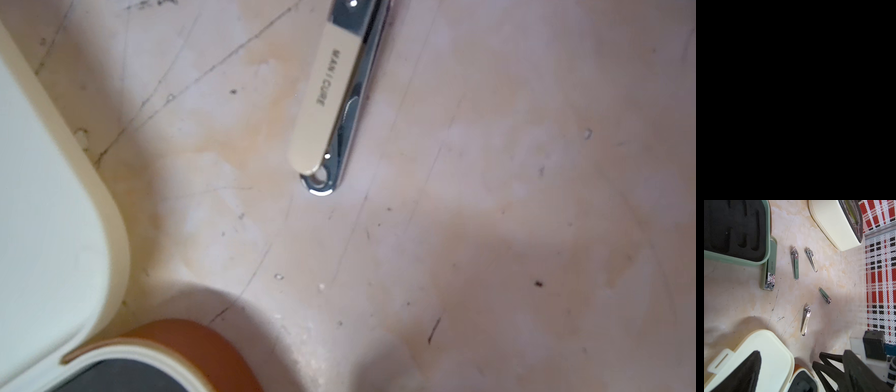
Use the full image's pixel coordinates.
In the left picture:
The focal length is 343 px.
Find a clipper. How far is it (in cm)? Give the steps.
Pixel: (344, 82)
Opposite edges: (315, 58), (371, 75)
Size in pixels = √((371 − 315)² + (75 − 58)²) = 59 px
Actual size ≈ 1.7 cm
Distance = focal length × actual size ÷ size in pixels = 343 × 1.7 ÷ 59 = 9.9 cm
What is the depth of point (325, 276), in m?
0.11
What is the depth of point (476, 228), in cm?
10.2
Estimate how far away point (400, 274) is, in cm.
10.4
